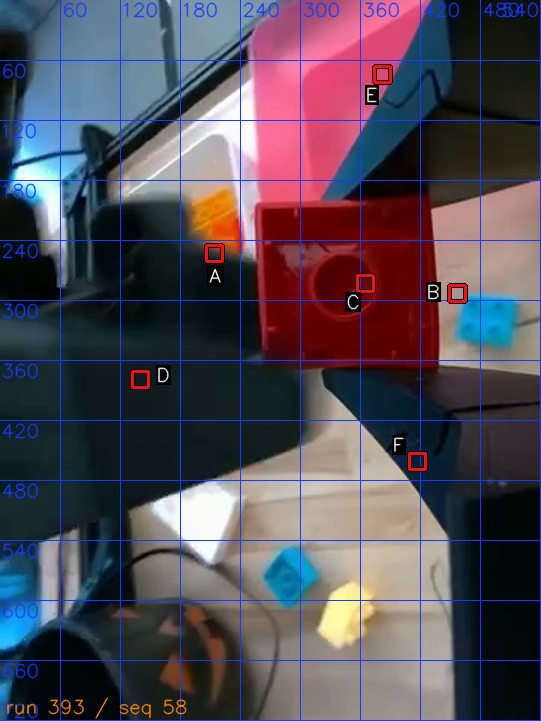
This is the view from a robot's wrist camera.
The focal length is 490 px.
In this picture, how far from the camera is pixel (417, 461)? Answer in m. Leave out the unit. 0.067
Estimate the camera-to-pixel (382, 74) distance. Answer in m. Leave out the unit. 0.408
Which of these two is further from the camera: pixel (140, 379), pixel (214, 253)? pixel (214, 253)
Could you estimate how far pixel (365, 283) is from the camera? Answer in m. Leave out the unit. 0.089
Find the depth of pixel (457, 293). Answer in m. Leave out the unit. 0.355
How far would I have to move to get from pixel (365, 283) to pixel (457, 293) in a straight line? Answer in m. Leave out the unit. 0.294
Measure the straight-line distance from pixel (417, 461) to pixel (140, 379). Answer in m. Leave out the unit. 0.040
